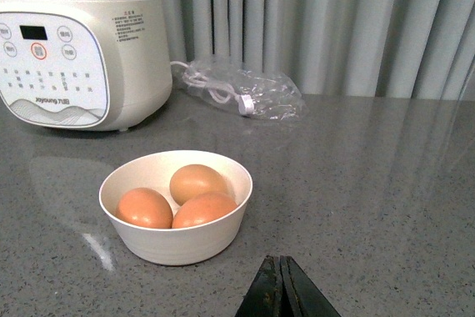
In the picture, is moving to the brown egg at <142, 207> from the centre a move away from or towards the left edge?
Answer: Towards.
Which way, right or left, is the correct direction to pan the camera to centre the brown egg at <142, 207>?
Answer: Left.
